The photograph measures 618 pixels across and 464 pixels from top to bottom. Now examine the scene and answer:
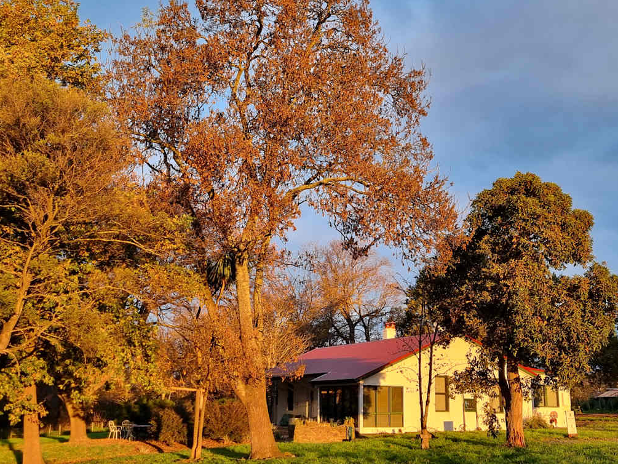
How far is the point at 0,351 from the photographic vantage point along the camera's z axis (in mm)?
15097

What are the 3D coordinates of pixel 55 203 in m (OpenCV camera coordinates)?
(-6.27, -0.71, 15.81)

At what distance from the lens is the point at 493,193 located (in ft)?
73.3

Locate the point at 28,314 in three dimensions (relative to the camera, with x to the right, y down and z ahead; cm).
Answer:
(-676, 198, 1549)

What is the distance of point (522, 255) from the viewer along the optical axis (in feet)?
71.0

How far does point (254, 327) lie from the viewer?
2160 cm

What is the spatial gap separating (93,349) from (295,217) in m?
6.22

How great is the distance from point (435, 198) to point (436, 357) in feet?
53.1

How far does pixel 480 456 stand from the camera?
58.0ft

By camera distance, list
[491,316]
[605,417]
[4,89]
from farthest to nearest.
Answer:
[605,417] → [491,316] → [4,89]

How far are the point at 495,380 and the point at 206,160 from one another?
46.7ft

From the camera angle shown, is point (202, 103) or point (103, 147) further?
point (202, 103)

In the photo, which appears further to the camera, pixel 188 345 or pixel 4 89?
pixel 188 345

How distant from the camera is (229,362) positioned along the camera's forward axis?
63.7 feet

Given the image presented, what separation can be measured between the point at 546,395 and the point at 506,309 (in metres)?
18.2

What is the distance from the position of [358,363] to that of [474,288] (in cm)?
1369

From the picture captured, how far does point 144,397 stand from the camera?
123 feet

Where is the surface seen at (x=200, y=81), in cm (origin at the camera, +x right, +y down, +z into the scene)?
(-326, -451, 1898)

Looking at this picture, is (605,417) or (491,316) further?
(605,417)

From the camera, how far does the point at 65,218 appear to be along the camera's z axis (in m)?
15.5

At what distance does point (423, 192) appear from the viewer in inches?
736

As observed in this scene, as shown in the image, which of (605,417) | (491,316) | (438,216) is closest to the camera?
(438,216)

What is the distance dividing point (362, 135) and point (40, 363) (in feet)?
34.8
